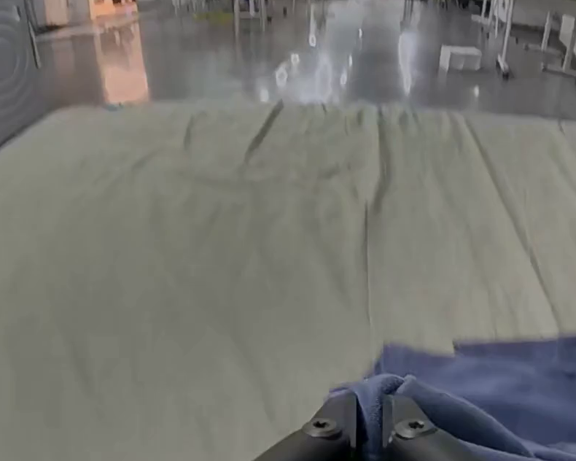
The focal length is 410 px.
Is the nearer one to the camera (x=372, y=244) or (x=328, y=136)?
(x=372, y=244)

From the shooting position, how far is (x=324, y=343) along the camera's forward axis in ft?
1.337

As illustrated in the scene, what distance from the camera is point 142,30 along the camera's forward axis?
4.920 m

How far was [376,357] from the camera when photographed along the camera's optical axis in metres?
0.386

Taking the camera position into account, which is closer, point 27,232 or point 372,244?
point 372,244

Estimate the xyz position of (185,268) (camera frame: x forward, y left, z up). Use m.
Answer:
(0.510, 0.128, -0.046)

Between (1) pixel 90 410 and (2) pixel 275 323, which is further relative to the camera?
(2) pixel 275 323

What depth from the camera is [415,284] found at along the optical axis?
46.3 centimetres

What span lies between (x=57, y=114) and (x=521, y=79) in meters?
3.184

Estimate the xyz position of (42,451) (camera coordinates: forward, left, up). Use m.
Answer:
(0.318, 0.240, -0.203)

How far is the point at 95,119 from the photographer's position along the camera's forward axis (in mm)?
977

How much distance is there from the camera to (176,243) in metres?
0.551

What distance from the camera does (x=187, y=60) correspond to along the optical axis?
3.510 m

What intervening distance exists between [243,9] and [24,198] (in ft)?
15.187

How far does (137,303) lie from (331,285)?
0.228 meters

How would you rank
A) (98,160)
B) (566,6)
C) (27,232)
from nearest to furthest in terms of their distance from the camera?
1. (27,232)
2. (98,160)
3. (566,6)

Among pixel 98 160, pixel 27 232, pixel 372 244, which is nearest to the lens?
pixel 372 244

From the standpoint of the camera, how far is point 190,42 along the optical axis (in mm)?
4064

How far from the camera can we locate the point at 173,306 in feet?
1.511

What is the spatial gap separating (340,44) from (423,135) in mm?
3306

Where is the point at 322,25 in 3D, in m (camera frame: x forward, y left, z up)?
(4.412, -0.327, 2.355)

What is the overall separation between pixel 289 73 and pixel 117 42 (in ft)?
9.279

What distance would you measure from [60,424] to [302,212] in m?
0.409
